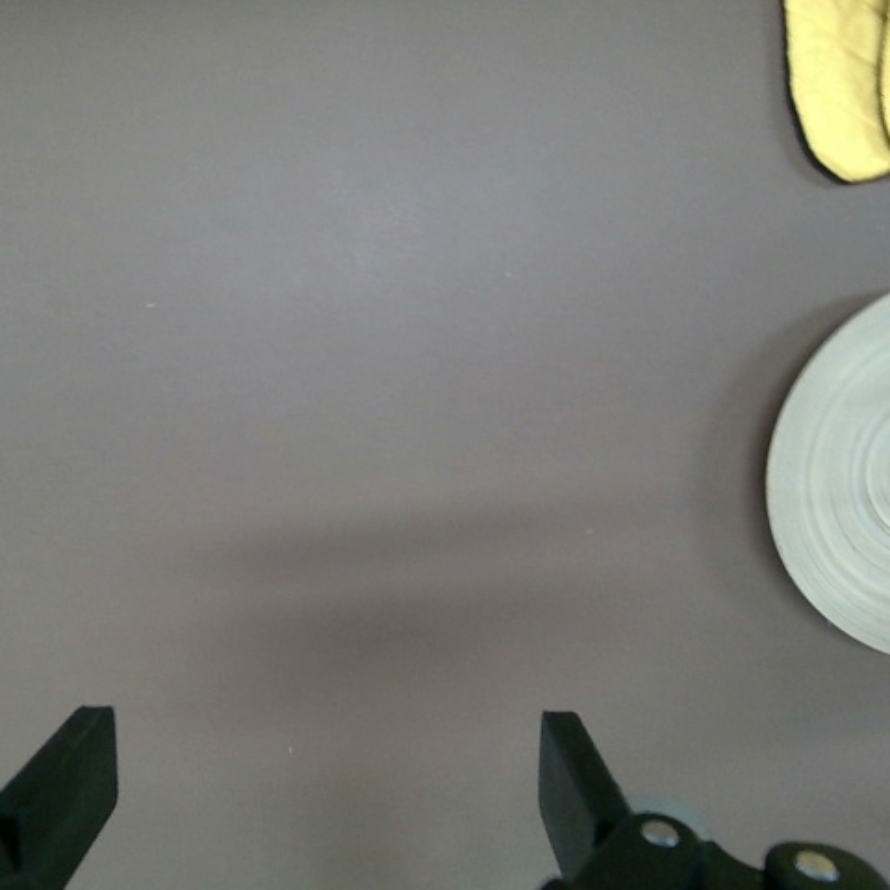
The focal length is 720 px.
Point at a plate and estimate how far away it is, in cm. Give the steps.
Location: (866, 444)
Edges: (864, 310), (864, 642)
Size in pixels = 642 - 310 = 332 px
Actual size ≈ 25.3 cm
Distance from the camera = focal length × actual size / size in pixels = 720 × 25.3 / 332 = 54.9 cm
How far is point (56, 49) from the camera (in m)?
0.540
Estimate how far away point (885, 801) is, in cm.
59.9
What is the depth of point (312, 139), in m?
0.542
